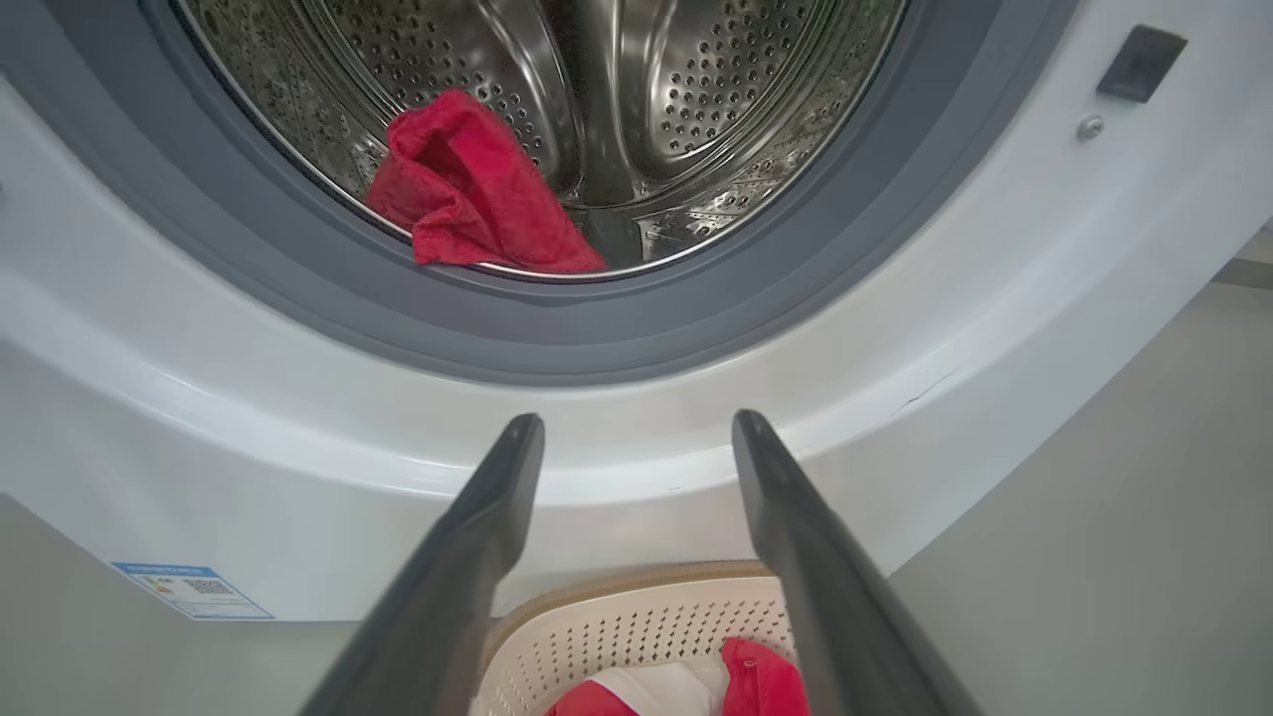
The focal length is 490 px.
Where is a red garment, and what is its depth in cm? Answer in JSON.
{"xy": [461, 190], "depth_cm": 25.8}
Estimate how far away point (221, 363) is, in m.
0.221
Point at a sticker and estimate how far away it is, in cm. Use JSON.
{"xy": [192, 588], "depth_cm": 36.5}
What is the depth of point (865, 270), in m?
0.211
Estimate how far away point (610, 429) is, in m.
0.277
